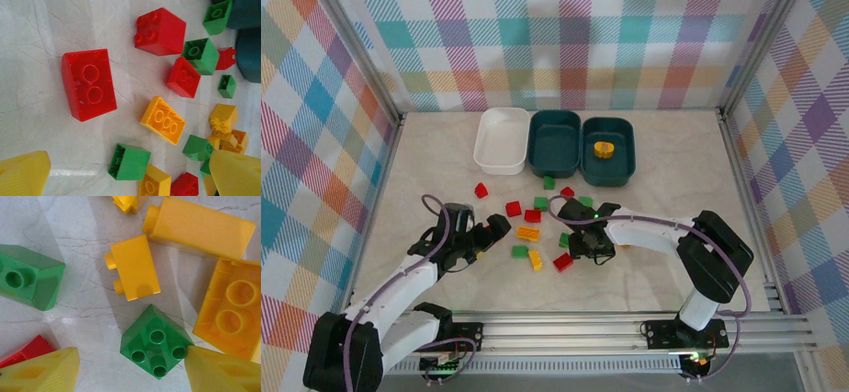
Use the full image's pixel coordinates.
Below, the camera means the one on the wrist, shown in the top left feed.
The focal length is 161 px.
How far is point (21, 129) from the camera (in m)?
0.111
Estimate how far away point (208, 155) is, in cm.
23.6
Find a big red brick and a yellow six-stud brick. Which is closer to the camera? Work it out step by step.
Big red brick: at (87, 83), depth ≈ 11.6 cm
Yellow six-stud brick: at (163, 120), depth ≈ 17.3 cm
Compare the depths: 11.6 < 17.3
Answer: big red brick
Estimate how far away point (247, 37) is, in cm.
30.0
